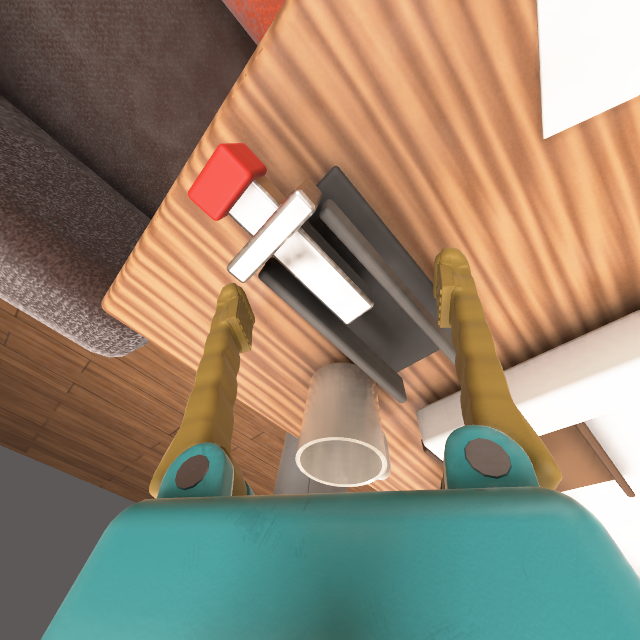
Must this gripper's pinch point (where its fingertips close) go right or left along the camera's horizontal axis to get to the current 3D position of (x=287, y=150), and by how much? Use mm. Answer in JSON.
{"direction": "left", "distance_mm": 34}

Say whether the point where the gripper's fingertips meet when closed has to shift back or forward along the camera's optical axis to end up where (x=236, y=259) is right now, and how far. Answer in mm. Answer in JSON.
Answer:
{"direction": "back", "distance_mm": 28}

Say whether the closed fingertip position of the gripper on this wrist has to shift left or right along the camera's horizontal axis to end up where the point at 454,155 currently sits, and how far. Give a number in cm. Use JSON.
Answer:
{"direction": "right", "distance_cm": 7.9}

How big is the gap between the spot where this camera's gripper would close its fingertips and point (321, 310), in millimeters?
29

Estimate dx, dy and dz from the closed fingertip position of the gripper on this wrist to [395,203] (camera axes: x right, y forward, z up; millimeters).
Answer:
(45, 23, 66)

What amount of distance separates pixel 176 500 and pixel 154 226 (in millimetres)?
231

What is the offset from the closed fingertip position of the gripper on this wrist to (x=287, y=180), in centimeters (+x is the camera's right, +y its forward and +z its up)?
(-3.5, 2.1, 8.2)

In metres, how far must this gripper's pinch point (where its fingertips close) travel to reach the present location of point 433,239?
0.10

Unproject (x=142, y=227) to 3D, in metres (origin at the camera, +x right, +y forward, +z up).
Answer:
(-0.364, 0.548, 0.190)

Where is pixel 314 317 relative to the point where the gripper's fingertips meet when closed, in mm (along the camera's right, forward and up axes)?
(-15, 12, -19)

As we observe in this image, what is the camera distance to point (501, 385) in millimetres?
80

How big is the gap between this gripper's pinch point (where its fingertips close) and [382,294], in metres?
0.06

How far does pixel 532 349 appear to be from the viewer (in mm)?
259

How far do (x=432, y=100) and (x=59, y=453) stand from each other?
10.059ft

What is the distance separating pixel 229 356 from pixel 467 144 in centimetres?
19.9

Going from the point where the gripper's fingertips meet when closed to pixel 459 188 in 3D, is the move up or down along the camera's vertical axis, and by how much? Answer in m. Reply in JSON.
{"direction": "up", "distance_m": 0.073}

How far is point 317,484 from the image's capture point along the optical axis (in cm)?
55.1

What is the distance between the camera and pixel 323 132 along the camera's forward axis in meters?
0.18

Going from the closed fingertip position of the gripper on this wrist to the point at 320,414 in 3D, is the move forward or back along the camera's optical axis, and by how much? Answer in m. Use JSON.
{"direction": "forward", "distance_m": 0.062}

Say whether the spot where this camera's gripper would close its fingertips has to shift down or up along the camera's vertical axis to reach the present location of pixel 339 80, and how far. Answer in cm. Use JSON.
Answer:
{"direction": "up", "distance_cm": 12.6}
